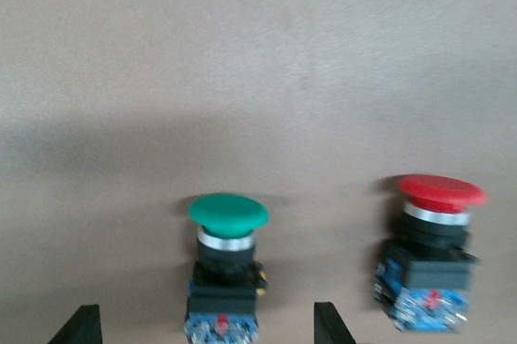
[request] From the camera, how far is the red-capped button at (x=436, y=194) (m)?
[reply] ~0.17 m.
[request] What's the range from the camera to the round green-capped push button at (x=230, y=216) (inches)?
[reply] ~7 in.
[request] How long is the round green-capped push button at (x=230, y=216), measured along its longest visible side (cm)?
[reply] ~4 cm.
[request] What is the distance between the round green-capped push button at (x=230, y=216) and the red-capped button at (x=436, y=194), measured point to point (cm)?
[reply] ~10 cm.
